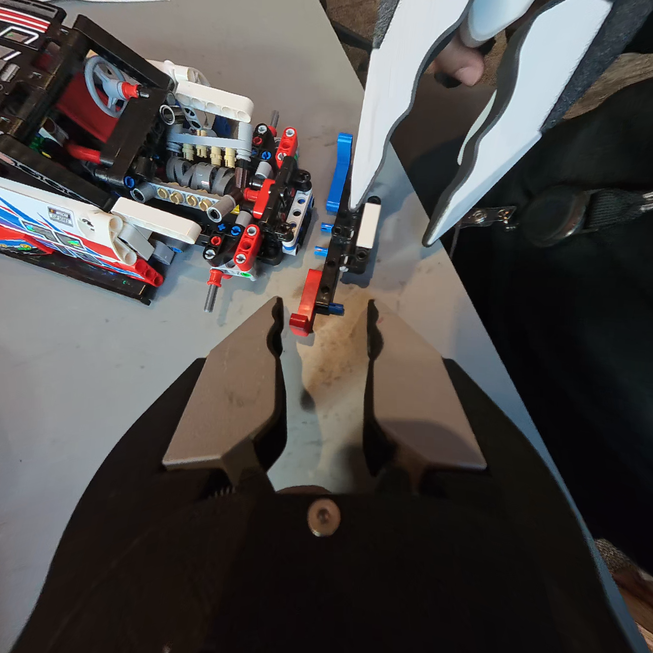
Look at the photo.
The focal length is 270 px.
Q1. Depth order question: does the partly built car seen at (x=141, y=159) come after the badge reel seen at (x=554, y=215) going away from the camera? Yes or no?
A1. no

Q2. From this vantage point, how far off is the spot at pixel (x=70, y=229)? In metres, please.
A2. around 0.127 metres

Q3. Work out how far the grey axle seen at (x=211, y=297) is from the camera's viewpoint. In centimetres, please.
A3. around 14.6 centimetres

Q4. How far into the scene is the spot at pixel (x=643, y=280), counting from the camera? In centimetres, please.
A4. around 12.0 centimetres

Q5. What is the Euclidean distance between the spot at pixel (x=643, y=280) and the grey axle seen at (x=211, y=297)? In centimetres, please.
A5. around 20.2 centimetres

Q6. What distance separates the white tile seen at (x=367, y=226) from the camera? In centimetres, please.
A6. around 14.5 centimetres

